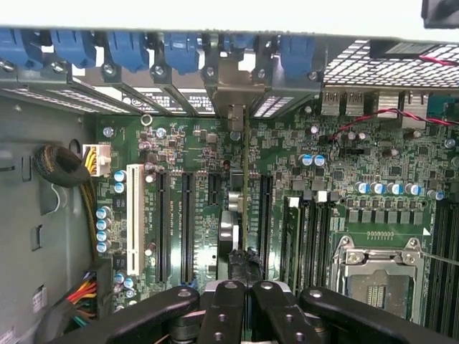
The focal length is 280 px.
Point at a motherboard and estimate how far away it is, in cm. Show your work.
Pixel: (333, 211)
Opposite edges: (98, 196), (434, 211)
Apparent span = sqrt((434 - 98)**2 + (211 - 196)**2) = 336 px
Physical span ~ 31.1 cm
Depth = focal length * physical span / apparent span = 280 * 31.1 / 336 = 25.9 cm
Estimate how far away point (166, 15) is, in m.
0.080
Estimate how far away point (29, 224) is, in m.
0.186
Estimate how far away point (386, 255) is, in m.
0.258
